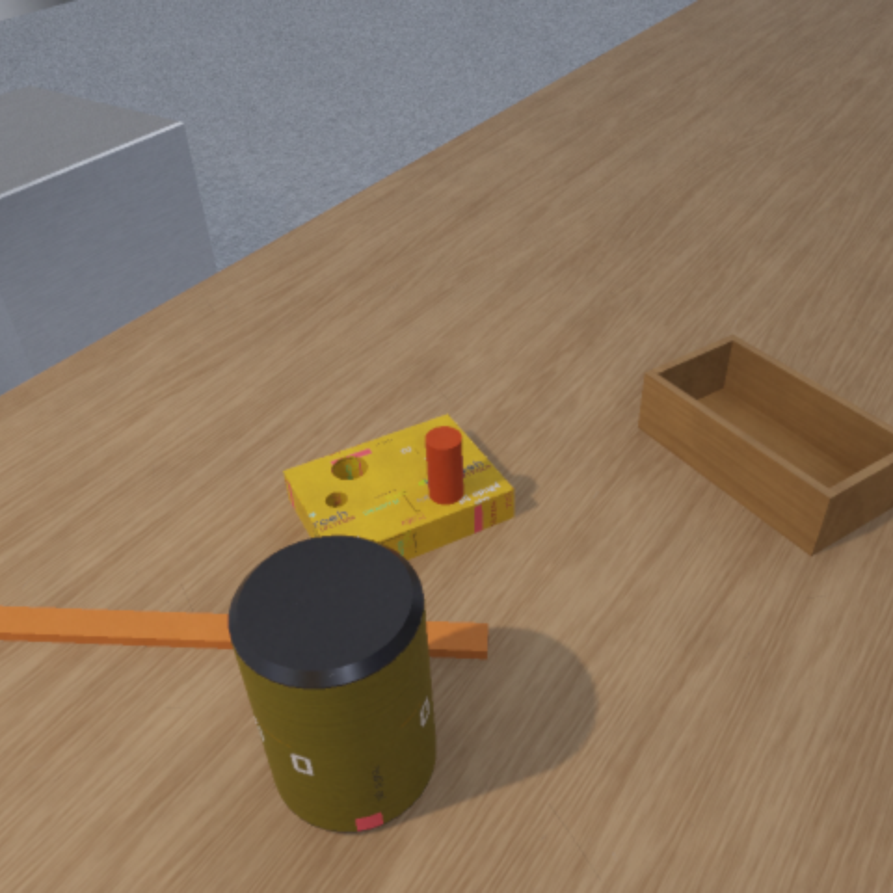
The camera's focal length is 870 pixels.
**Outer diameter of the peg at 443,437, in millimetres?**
20

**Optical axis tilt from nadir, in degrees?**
51

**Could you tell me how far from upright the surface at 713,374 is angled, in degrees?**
0

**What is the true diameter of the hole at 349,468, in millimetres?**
22

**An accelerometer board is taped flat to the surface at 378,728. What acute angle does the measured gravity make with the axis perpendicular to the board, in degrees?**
90

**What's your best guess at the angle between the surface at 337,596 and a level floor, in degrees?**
0

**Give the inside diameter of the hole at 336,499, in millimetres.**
13

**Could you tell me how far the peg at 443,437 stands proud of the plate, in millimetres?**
41

